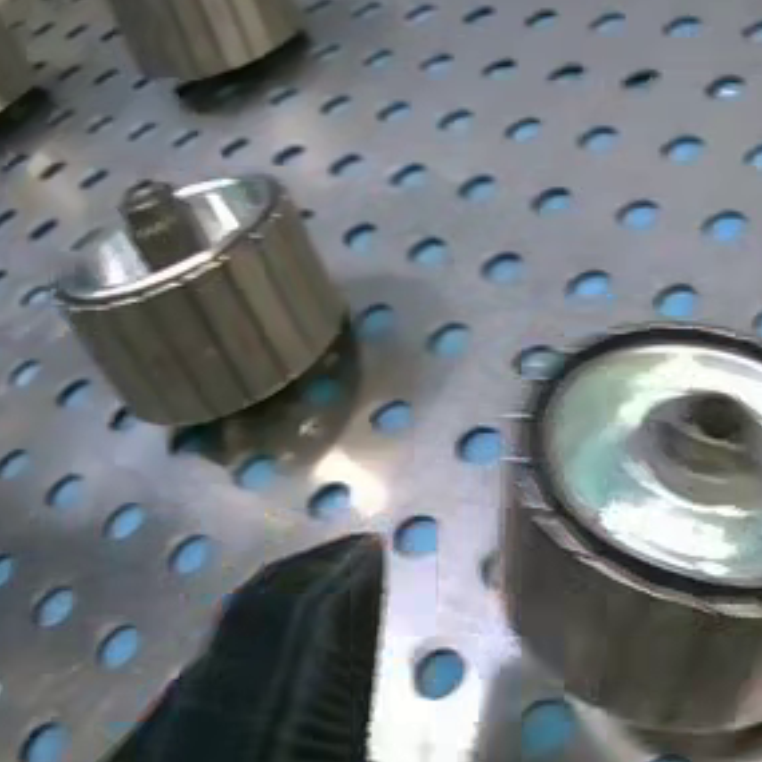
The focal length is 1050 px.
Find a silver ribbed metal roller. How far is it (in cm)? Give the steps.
Position in the image: (204, 306)
Endpoints: (131, 188), (268, 395)
Span in pixels = sqrt((268 - 131)^2 + (395 - 188)^2) = 248 px
Actual span: about 4.0 cm
Depth = focal length * actual span / span in pixels = 1050 * 4.0 / 248 = 16.9 cm
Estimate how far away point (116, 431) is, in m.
0.181
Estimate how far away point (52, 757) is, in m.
0.143
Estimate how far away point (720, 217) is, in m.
0.170
